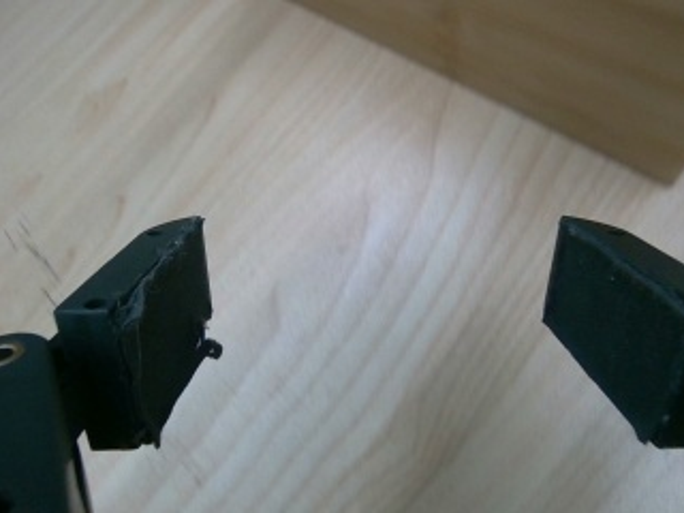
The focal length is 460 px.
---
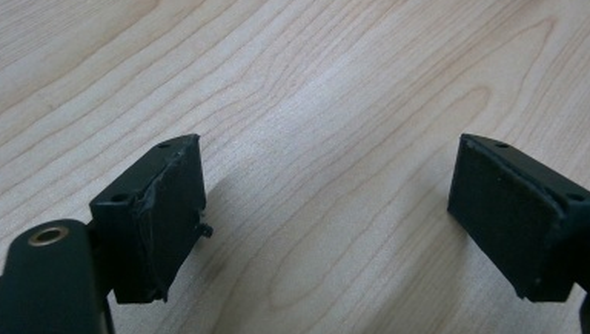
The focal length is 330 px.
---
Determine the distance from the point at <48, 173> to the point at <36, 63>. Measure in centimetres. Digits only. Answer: 4.8
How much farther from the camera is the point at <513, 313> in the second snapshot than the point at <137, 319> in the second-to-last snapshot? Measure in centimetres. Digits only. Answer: 2.0
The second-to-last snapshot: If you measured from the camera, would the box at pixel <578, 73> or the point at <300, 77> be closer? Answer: box at pixel <578, 73>
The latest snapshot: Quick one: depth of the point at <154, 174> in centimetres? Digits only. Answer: 7.0
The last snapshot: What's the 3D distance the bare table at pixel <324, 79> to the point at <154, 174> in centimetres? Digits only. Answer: 7.3
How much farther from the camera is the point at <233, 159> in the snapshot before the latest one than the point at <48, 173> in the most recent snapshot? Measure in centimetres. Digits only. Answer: 9.8
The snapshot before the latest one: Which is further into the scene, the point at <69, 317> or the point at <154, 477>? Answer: point at <154, 477>
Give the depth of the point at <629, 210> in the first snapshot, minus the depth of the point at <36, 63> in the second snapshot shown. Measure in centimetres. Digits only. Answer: 2.3
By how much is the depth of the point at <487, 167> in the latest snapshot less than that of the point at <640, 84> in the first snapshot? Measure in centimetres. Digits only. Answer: 5.2
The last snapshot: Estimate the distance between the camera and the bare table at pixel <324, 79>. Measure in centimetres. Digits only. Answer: 12.1
